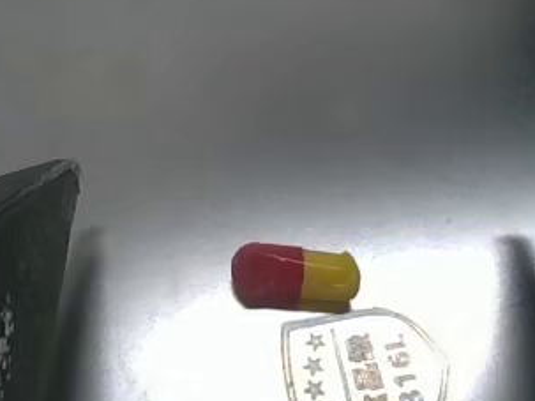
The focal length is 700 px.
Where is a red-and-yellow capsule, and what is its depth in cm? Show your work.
Position in the image: (272, 274)
Endpoints: (231, 273), (358, 280)
Apparent size = √((358 − 231)² + (280 − 273)²) = 127 px
True size ≈ 1.9 cm
Depth = focal length × true size / apparent size = 700 × 1.9 / 127 = 10.5 cm
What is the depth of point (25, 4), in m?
0.147
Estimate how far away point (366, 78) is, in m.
0.133
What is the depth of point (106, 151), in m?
0.124
